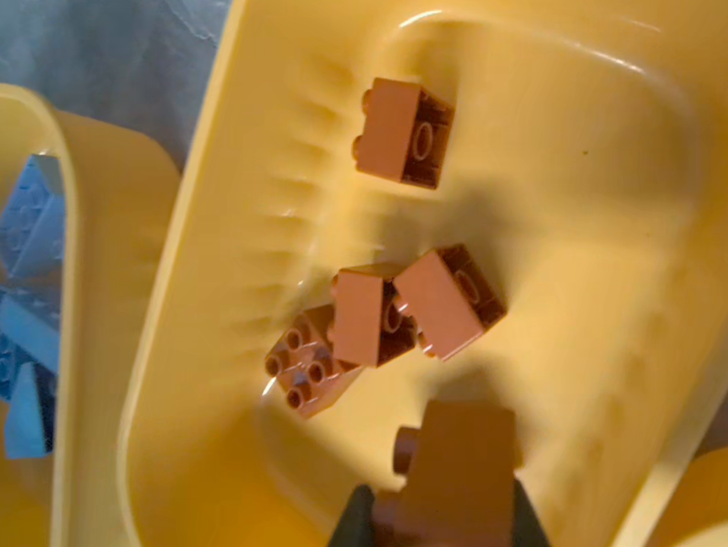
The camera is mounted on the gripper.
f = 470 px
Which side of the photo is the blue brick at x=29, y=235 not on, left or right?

right

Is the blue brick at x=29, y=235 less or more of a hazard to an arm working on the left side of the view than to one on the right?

more

